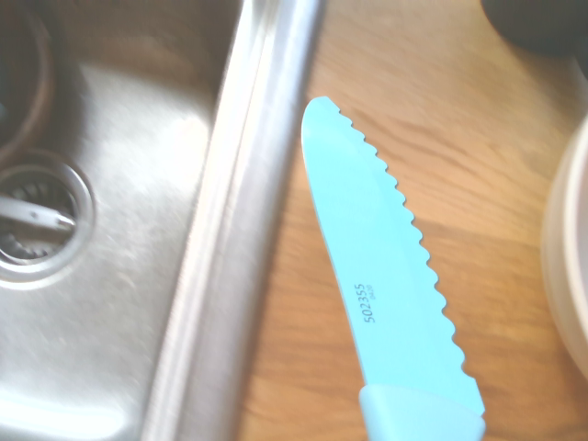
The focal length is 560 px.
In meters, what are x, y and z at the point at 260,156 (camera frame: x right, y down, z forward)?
(-0.018, -0.030, 0.283)

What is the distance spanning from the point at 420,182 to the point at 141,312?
0.273 meters

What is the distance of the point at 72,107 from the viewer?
0.482 metres

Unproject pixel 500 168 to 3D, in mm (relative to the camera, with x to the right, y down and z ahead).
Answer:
(107, -24, 292)

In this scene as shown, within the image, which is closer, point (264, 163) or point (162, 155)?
point (264, 163)

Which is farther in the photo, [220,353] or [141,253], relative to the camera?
[141,253]

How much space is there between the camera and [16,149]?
47.1 centimetres

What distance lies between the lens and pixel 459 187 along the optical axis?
29.0 centimetres

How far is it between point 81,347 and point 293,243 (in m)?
0.257

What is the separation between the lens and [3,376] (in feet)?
1.469

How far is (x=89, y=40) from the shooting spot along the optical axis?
1.604 feet

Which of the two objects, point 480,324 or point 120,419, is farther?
point 120,419

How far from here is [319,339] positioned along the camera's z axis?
0.281 metres

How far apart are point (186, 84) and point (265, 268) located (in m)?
0.260

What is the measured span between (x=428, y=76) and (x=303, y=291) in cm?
13.2

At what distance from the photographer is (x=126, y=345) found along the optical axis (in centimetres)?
45.5

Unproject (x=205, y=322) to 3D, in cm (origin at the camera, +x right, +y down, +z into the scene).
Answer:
(-4.4, 5.2, 27.3)

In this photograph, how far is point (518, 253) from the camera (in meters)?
0.286

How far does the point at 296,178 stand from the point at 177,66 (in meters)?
0.249

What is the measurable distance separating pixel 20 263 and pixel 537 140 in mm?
399

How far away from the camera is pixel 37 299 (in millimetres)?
458
